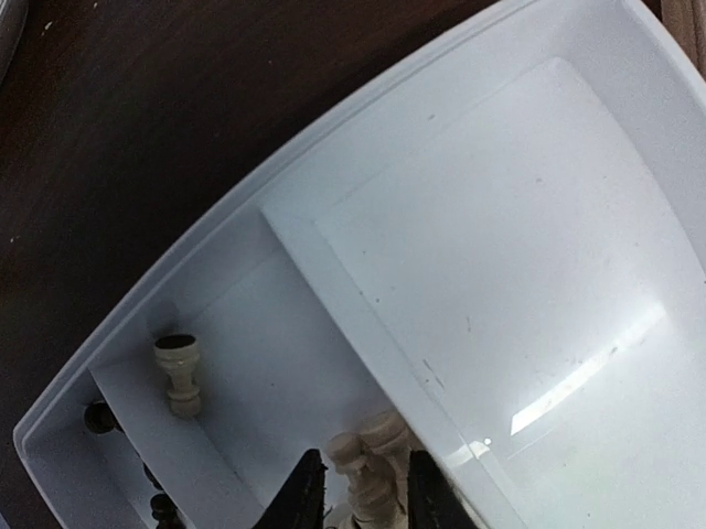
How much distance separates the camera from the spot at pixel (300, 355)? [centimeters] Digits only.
11.3

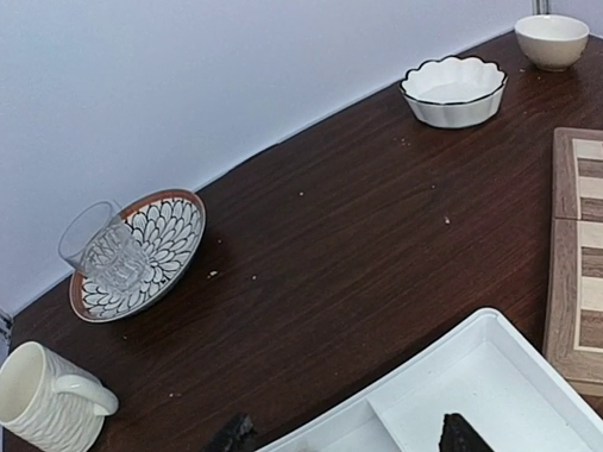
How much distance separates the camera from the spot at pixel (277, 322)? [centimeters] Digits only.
35.6

